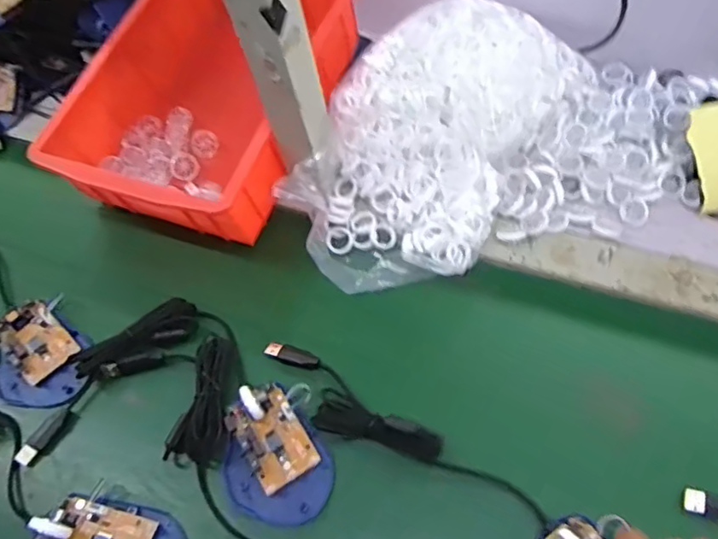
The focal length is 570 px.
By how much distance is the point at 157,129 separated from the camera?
63.4cm

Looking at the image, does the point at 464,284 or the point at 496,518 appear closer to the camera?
the point at 496,518

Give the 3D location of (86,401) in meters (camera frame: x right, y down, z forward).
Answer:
(-0.223, 0.110, 0.505)

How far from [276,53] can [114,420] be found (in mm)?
318

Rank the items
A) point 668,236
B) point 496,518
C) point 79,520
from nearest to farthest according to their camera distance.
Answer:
point 496,518
point 79,520
point 668,236

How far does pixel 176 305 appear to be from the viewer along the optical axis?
0.526 m

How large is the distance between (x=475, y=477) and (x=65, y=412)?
33.8 cm

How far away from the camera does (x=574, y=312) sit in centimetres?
45.7

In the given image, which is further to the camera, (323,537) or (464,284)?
(464,284)

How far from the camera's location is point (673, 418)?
1.296 feet

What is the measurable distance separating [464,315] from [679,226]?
221 millimetres

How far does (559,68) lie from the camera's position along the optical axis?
54.1 centimetres

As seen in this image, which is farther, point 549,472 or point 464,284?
point 464,284

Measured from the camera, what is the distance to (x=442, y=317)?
50.4cm

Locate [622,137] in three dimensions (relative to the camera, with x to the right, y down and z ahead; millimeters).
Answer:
(271, -135, 556)

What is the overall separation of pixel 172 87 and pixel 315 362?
0.359 metres

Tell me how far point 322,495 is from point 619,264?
31.9 cm

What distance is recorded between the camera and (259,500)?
16.83 inches

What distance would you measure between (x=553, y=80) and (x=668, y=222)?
17.5cm

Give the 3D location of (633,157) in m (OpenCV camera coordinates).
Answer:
(0.273, -0.111, 0.536)

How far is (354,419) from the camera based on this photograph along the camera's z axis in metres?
0.444

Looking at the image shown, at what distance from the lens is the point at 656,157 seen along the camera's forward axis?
1.731 ft

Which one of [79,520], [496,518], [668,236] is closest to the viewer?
[496,518]
